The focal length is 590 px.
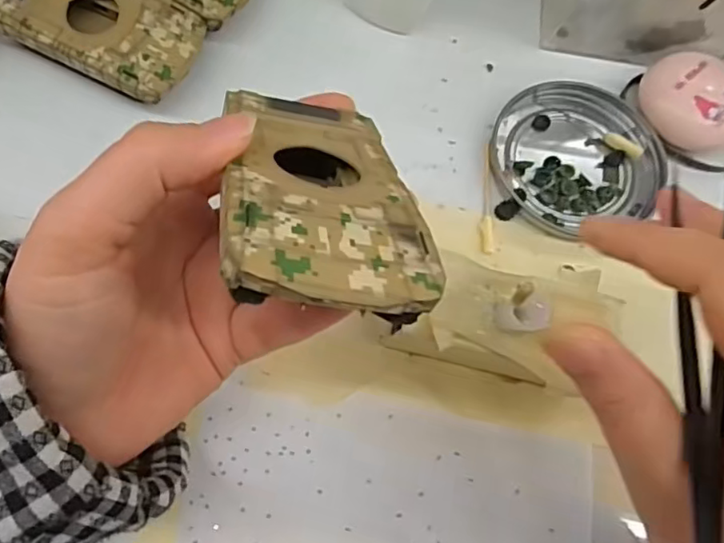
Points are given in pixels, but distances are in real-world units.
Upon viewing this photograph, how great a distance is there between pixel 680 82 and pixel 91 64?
27.1cm

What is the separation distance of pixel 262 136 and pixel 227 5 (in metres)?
0.142

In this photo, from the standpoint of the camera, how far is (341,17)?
0.988 ft

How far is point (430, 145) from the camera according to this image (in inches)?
11.46

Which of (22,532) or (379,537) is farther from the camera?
(379,537)

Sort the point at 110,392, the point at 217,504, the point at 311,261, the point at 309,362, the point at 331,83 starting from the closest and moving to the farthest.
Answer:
the point at 311,261, the point at 110,392, the point at 217,504, the point at 309,362, the point at 331,83

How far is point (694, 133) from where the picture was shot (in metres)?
0.299

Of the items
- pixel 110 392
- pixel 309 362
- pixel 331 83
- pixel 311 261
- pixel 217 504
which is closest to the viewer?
pixel 311 261

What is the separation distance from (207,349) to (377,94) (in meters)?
0.164

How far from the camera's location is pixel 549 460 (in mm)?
255

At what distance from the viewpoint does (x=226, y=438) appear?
23.4 centimetres

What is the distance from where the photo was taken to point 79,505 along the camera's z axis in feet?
0.448

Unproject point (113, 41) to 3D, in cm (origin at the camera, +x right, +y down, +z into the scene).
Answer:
(-11.4, -10.6, 25.0)

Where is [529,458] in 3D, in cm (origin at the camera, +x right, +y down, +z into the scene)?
(6.4, 7.4, 25.4)

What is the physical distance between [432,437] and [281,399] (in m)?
0.063

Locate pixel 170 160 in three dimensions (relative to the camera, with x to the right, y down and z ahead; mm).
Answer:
(-47, -27, 138)

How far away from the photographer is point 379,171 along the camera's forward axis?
16.9 cm

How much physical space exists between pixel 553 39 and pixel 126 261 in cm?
26.2

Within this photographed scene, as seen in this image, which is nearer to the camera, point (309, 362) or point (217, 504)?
point (217, 504)

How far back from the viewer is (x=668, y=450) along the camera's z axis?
17.1cm

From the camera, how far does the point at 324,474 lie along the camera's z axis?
238 millimetres

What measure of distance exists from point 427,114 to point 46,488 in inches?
9.21

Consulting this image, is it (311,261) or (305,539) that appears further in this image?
(305,539)
